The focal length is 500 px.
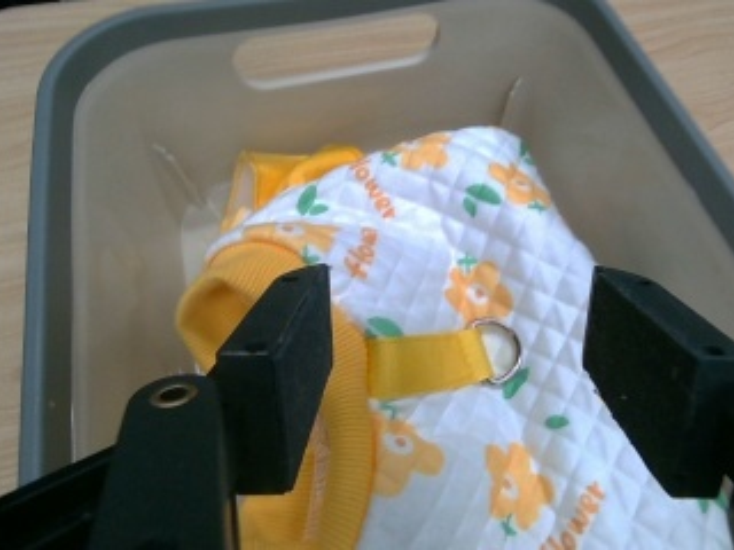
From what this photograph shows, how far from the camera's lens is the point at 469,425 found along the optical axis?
0.17 metres

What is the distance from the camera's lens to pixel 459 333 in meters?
0.18

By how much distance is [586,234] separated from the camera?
206mm

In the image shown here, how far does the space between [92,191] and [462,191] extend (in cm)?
12.6

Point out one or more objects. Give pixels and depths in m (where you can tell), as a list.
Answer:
- grey plastic basket [99, 79]: 0.172 m
- white quilted garment [466, 264]: 0.196 m
- metal ring [501, 347]

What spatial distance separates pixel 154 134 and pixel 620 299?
183 millimetres

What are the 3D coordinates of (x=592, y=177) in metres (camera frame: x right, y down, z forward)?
(0.092, -0.040, 0.195)

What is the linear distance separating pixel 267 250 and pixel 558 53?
14.4cm

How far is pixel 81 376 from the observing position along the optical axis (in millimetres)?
129

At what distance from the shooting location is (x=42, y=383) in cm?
11.6

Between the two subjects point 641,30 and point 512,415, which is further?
point 641,30

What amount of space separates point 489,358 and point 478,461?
0.142ft

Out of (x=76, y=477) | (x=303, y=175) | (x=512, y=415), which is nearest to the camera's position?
(x=76, y=477)

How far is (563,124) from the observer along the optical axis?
209mm

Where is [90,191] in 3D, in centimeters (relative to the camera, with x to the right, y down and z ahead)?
(-8.4, -2.6, 16.1)

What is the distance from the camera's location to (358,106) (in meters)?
0.22

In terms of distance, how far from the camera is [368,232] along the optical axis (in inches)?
7.18

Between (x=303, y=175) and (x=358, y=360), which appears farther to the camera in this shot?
(x=303, y=175)
